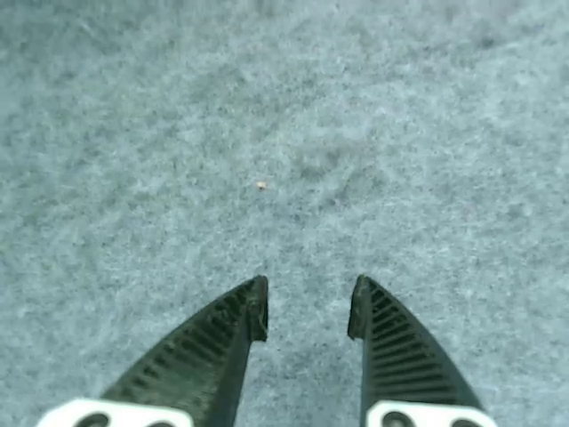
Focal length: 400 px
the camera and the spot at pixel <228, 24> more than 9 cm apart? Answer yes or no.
Yes.

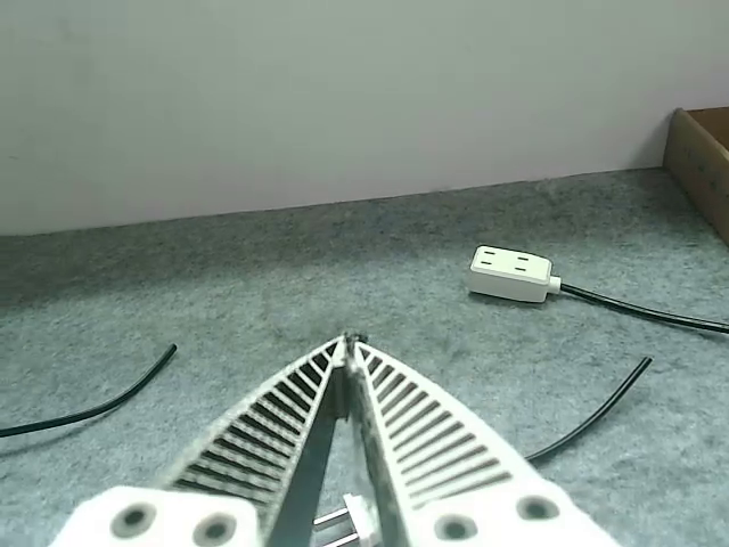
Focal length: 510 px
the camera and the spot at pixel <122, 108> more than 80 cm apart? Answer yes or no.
No.

